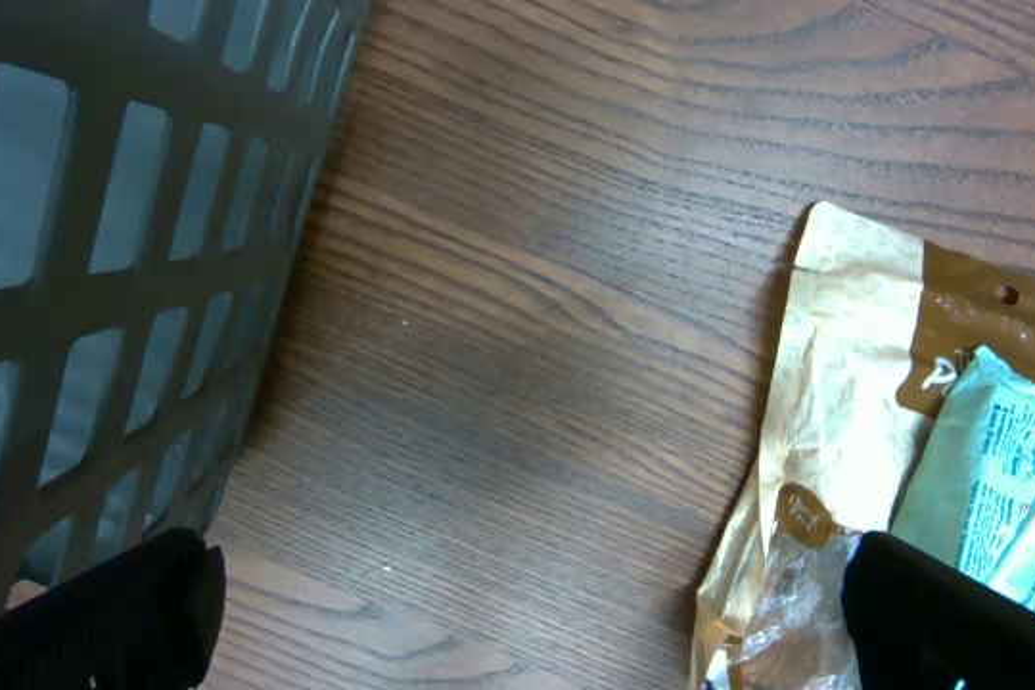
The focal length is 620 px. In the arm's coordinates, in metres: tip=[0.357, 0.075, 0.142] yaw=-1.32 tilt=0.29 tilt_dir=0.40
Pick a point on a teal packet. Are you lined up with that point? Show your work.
Teal packet: pixel (1011, 501)
Where the gripper would land: (527, 370)
Gap right in the picture ≈ 0.154 m
Gap up in the picture ≈ -0.029 m
Picture right, in the arm's axes = (cos(yaw), sin(yaw)) = (cos(-1.32), sin(-1.32)) = (0.248, -0.969)
Picture up, in the arm's axes = (-sin(yaw), cos(yaw)) = (0.969, 0.248)
Move = gap right · picture right + gap up · picture up = 0.154 · (0.248, -0.969) + (-0.029) · (0.969, 0.248) = (0.010, -0.156) m
Target = tip + move = (0.357, 0.075) + (0.010, -0.156) = (0.367, -0.081) m
Distance to move = √(0.010² + (-0.156)²) = 0.156 m
Lined up (within 0.02 m)? 0.156 ≥ 0.02, so no
